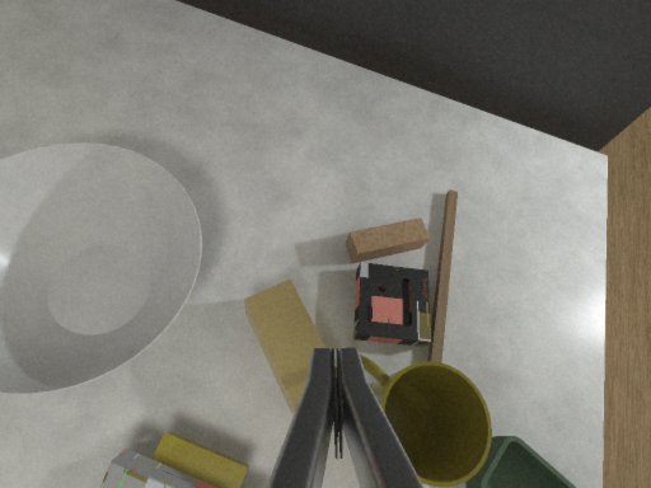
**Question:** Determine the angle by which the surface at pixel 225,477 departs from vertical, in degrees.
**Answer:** 90°

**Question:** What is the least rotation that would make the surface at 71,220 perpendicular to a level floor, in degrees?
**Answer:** 39°

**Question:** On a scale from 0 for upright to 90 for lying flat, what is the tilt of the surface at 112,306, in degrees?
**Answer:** 90°

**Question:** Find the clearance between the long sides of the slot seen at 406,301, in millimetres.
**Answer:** 10 mm

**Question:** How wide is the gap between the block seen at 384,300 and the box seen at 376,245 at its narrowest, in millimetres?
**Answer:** 7 mm

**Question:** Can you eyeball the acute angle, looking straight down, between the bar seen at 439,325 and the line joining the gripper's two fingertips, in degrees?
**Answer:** 76°

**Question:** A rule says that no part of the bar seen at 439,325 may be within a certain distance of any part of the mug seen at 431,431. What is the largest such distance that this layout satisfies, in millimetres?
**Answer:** 6 mm

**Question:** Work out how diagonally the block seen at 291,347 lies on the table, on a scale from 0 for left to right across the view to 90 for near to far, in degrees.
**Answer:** 62°

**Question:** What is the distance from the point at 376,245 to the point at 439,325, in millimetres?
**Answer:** 112 mm

